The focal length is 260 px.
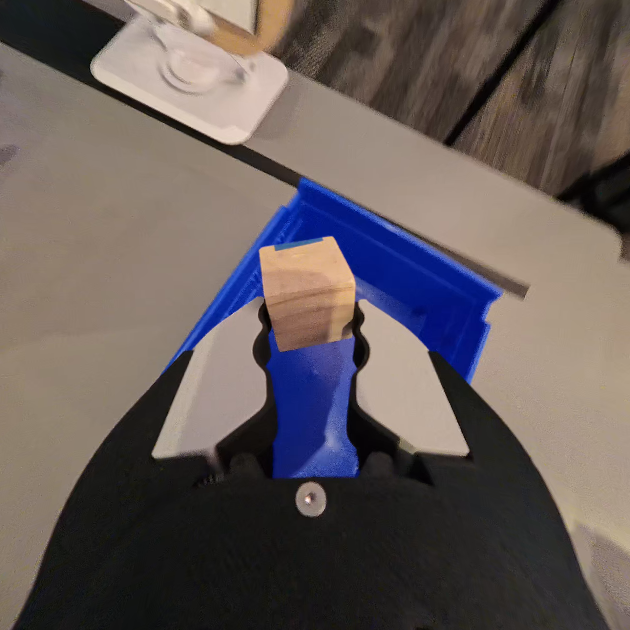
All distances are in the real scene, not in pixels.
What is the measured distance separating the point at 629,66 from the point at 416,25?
1.373 meters

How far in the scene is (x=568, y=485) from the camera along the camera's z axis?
0.319 meters

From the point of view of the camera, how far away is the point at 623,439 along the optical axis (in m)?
0.344

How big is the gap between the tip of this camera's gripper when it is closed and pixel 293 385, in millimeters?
176

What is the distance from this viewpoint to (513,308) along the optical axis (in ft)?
1.163

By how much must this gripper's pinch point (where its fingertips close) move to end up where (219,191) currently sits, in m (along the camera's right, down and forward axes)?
(-0.121, -0.152, 0.194)

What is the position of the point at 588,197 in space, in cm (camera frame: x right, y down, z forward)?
(134.4, -57.8, 129.9)

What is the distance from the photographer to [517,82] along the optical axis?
147.5 centimetres

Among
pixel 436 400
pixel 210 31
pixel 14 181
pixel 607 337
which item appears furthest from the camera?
pixel 607 337

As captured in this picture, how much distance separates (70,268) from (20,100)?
0.238 metres

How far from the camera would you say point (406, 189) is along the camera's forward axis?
37.5 centimetres

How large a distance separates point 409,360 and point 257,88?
456 millimetres

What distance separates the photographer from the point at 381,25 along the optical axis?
4.762 ft

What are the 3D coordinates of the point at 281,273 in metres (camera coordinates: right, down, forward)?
(-0.015, -0.018, 0.116)

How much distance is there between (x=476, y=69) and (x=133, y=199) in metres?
2.007

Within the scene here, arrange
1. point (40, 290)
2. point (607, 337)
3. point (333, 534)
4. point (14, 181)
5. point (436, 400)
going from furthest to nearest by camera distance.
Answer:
point (607, 337) → point (14, 181) → point (40, 290) → point (436, 400) → point (333, 534)

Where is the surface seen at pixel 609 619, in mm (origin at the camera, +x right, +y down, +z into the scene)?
(350, 362, 314)

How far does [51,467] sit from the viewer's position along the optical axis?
257 millimetres

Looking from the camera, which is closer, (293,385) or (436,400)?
(436,400)

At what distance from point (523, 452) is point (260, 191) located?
1.196 feet

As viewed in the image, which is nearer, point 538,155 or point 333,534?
point 333,534

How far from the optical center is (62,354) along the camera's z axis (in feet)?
0.914

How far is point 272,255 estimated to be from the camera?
4.95 inches

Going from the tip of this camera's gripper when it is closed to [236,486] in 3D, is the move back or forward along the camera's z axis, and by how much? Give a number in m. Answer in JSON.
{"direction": "back", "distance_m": 0.093}

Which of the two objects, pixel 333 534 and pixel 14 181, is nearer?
pixel 333 534

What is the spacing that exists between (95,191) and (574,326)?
2.102ft

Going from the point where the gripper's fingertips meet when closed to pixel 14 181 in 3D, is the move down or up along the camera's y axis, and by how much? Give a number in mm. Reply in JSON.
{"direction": "up", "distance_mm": 150}
